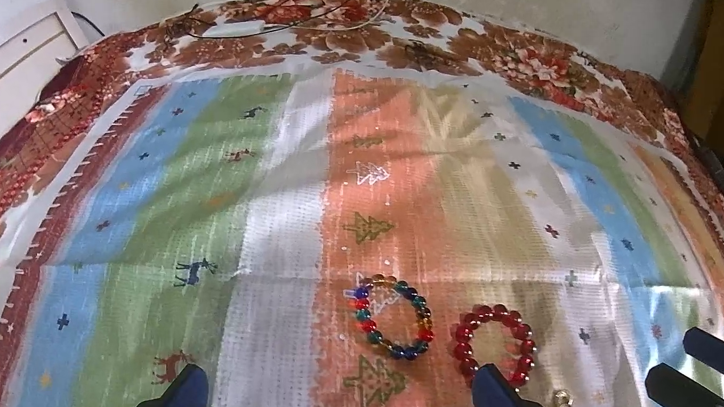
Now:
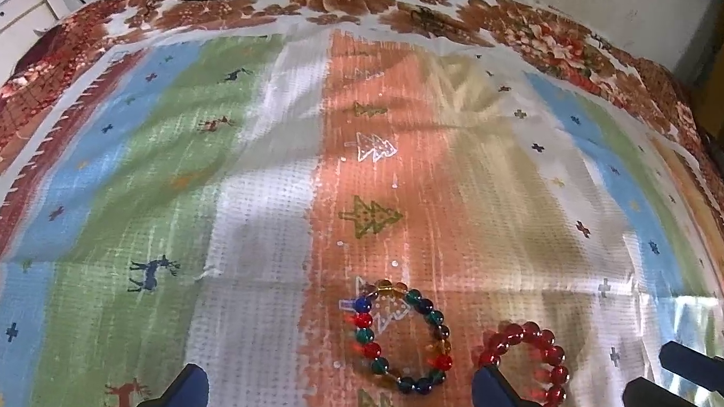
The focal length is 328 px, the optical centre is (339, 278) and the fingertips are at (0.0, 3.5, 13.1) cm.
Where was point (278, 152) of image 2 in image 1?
[293, 178]
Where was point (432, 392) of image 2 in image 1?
[418, 359]
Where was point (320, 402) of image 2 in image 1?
[329, 364]
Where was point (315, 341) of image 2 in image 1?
[325, 319]
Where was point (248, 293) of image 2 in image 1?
[272, 285]
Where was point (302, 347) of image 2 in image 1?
[315, 324]
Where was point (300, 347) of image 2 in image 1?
[314, 323]
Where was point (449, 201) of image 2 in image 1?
[432, 213]
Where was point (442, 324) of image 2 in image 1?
[425, 307]
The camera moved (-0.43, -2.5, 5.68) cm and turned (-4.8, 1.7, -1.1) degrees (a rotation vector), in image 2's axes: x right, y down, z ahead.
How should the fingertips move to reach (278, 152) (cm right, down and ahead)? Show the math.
Match in image 1: (293, 178)
Lens distortion: small
Corrected for the turn = (293, 178) rotated by (4.8, -1.7, 1.1) degrees = (284, 146)
Shift in x = 284 - 278 = 6 px, too small to triangulate
Estimated depth ≈ 24.6 cm
Right of the camera ≈ -4.9 cm
Down from the camera ≈ -10.1 cm
From the fingertips = (right, down, depth) - fingertips = (-4.9, -10.1, 24.6) - (0.0, 3.5, 13.1) = (-4.9, -13.6, 11.5) cm
Between the fingers? no
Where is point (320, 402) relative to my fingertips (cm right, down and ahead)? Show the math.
Match in image 1: (329, 364)
Lens distortion: small
Corrected for the turn = (329, 364) rotated by (4.8, -1.7, 1.1) degrees = (318, 335)
Shift in y = 335 - 402 = -67 px
Pixels from centre = 335 - 278 = 57 px
Depth = (focal length × move down - pixels from centre × move ahead) / shift = (328 × (-2.5) - 57 × 5.68) / (-67) = (-820 - 323.76) / (-67) = -1143.76 / (-67) = 17.1 cm
Right of the camera ≈ -1.1 cm
Down from the camera ≈ 6.8 cm
From the fingertips = (right, down, depth) - fingertips = (-1.1, 6.8, 17.1) - (0.0, 3.5, 13.1) = (-1.1, 3.3, 4.0) cm
Between the fingers? no
